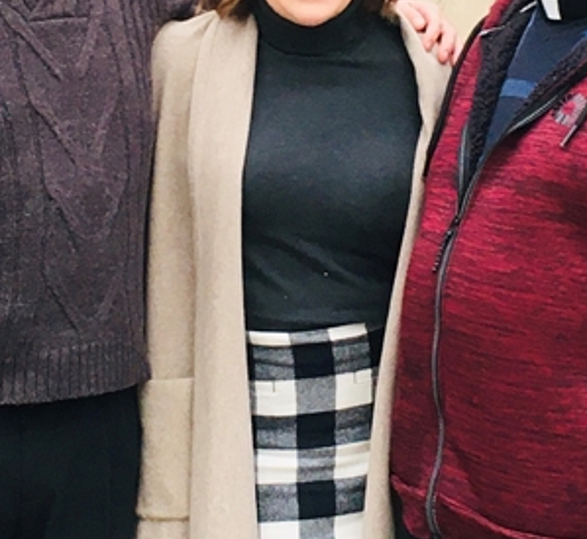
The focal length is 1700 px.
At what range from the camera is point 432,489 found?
2.81 metres

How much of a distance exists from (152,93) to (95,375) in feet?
1.71

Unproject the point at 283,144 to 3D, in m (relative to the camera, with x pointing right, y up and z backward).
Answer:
(-0.02, 0.22, -2.95)

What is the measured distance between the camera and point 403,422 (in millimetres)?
2892

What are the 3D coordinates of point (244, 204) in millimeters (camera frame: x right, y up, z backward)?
(-85, 112, -2934)

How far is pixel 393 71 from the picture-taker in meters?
3.06

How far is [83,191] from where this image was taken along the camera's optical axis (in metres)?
2.84

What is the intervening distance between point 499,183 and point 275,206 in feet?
1.40

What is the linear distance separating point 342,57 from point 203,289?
49 centimetres

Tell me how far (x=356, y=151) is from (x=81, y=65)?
497 mm

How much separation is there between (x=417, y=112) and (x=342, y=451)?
0.62 meters

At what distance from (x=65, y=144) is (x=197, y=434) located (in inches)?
22.6

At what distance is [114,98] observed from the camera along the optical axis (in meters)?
2.92

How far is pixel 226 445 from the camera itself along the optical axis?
117 inches

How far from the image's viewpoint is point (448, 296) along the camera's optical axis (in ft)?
8.96

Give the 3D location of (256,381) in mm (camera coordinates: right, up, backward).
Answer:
(-65, -195, -2981)

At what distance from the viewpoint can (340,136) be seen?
297 centimetres

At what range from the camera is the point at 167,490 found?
3.06 metres
